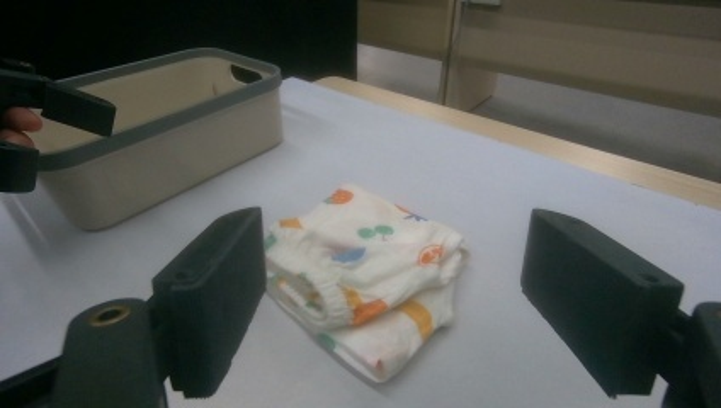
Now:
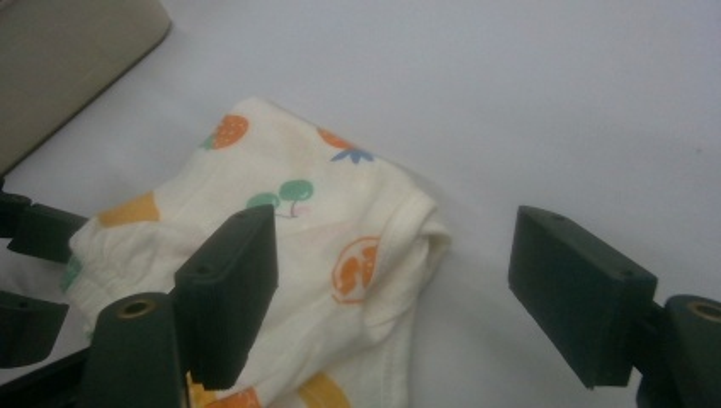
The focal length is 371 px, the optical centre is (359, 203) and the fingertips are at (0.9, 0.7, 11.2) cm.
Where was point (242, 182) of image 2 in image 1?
[352, 221]
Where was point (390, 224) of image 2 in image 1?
[444, 242]
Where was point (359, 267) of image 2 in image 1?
[431, 256]
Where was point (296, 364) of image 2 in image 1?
[404, 289]
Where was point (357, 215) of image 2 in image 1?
[423, 241]
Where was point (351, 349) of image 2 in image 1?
[431, 284]
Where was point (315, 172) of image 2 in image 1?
[394, 223]
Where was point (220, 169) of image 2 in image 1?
[337, 213]
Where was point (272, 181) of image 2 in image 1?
[370, 223]
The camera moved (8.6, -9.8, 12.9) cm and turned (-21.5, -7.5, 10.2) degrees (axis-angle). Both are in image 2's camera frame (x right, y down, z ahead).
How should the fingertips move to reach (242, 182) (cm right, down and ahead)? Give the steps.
Match in image 1: (352, 221)
Lens distortion: small
Corrected for the turn = (352, 221) rotated by (21.5, 7.5, -10.2) degrees = (392, 74)
Shift in x = 392 - 242 = 150 px
Pixels from centre = 392 - 359 = 33 px
Depth = (focal length * move right - pixels from centre * move ahead) / shift = (371 * 8.6 - 33 * 12.9) / 150 = (3190.6 - 425.7) / 150 = 2764.9 / 150 = 18.4 cm
Right of the camera = (x - centre x) * depth / focal length = (242 - 359) * 18.4 / 371 = -5.8 cm
Down from the camera = (y - centre y) * depth / focal length = (182 - 203) * 18.4 / 371 = -1.0 cm
From the fingertips = (right, down, depth) - fingertips = (-5.8, -1.0, 18.4) - (0.9, 0.7, 11.2) = (-6.7, -1.7, 7.2) cm
Between the fingers? no
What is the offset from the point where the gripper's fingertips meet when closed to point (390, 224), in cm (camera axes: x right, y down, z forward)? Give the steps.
Match in image 1: (444, 242)
Lens distortion: small
Corrected for the turn = (444, 242) rotated by (21.5, 7.5, -10.2) degrees = (495, 77)
Shift in y = 77 - 224 = -147 px
Pixels from centre = 77 - 203 = -126 px
Depth = (focal length * move down - pixels from centre * move ahead) / shift = (371 * (-9.8) - (-126) * 12.9) / (-147) = (-3635.8 - (-1625.4)) / (-147) = -2010.4 / (-147) = 13.7 cm
Right of the camera = (x - centre x) * depth / focal length = (390 - 359) * 13.7 / 371 = 1.1 cm
Down from the camera = (y - centre y) * depth / focal length = (224 - 203) * 13.7 / 371 = 0.8 cm
From the fingertips = (right, down, depth) - fingertips = (1.1, 0.8, 13.7) - (0.9, 0.7, 11.2) = (0.2, 0.1, 2.5) cm
Between the fingers? no
